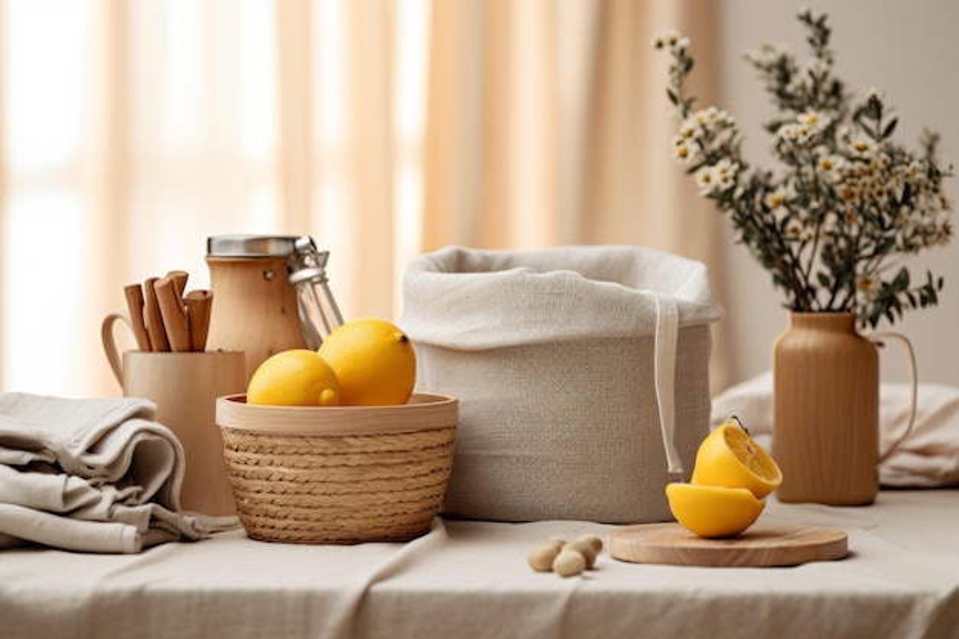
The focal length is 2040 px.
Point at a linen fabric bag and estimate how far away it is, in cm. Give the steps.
Pixel: (564, 377)
Edge pixels: (405, 294), (699, 442)
Size in pixels = sqrt((699 - 405)^2 + (442 - 294)^2) = 329 px
Actual size: about 24.5 cm
Distance from the camera = focal length * actual size / size in pixels = 2040 * 24.5 / 329 = 151.9 cm
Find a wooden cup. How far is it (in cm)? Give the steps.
Pixel: (186, 409)
Edge pixels: (118, 314), (233, 514)
Size in pixels = sqrt((233 - 118)^2 + (514 - 314)^2) = 231 px
Actual size: about 17.0 cm
Distance from the camera = focal length * actual size / size in pixels = 2040 * 17.0 / 231 = 150.1 cm
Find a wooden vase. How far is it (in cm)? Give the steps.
Pixel: (826, 411)
Edge pixels: (821, 313), (831, 504)
Size in pixels = sqrt((831 - 821)^2 + (504 - 313)^2) = 191 px
Actual size: about 15.7 cm
Distance from the camera = focal length * actual size / size in pixels = 2040 * 15.7 / 191 = 167.7 cm
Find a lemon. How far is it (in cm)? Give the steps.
Pixel: (713, 509)
Edge pixels: (670, 503), (759, 515)
Size in pixels = sqrt((759 - 670)^2 + (515 - 503)^2) = 90 px
Actual size: about 6.1 cm
Distance from the camera = focal length * actual size / size in pixels = 2040 * 6.1 / 90 = 138.3 cm
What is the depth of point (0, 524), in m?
1.376
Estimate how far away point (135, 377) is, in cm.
151.5
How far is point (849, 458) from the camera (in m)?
1.668
